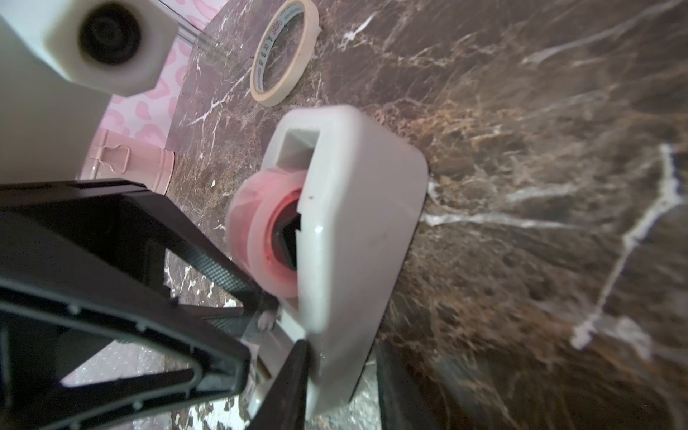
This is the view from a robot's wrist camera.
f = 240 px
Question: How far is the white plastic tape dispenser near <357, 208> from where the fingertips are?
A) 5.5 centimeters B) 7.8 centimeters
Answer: A

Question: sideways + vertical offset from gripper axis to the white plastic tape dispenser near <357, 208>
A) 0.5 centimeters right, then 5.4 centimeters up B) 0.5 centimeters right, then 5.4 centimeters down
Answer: A

